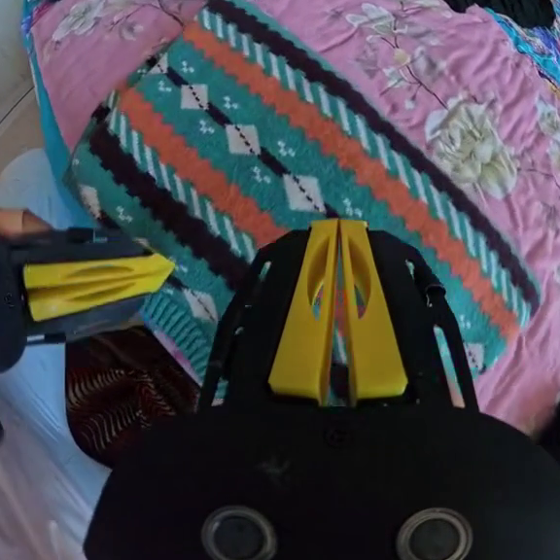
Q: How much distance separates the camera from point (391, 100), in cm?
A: about 29.9 centimetres
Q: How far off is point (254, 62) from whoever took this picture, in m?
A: about 0.206 metres
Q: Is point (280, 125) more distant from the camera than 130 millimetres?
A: yes
